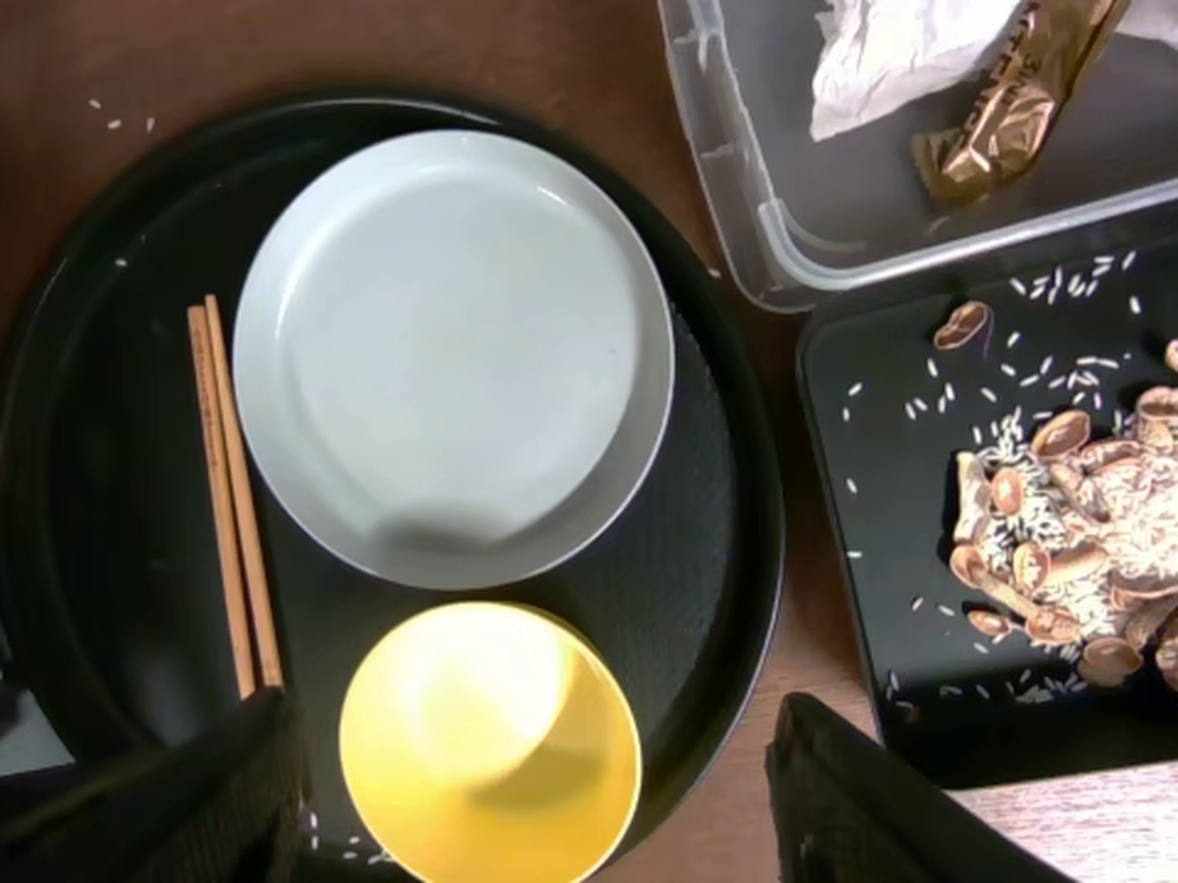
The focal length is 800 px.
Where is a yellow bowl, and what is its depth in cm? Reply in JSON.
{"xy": [492, 744], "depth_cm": 35.0}
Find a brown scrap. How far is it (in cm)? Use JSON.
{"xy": [970, 317], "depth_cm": 30.6}
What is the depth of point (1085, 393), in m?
0.30
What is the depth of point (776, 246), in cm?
22.2
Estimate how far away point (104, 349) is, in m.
0.37
